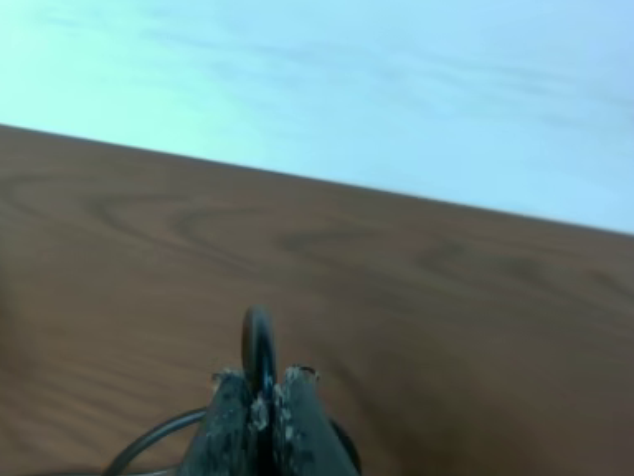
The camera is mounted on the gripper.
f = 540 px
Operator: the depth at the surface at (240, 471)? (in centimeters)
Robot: 6 cm.
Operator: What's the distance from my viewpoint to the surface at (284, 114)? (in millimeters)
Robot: 549 mm.
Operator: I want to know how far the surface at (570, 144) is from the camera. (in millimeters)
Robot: 534 mm.
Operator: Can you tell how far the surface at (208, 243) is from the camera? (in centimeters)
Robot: 51 cm.
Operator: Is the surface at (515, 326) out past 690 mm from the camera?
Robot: No.
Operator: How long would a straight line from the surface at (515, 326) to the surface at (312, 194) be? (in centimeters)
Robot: 23 cm.
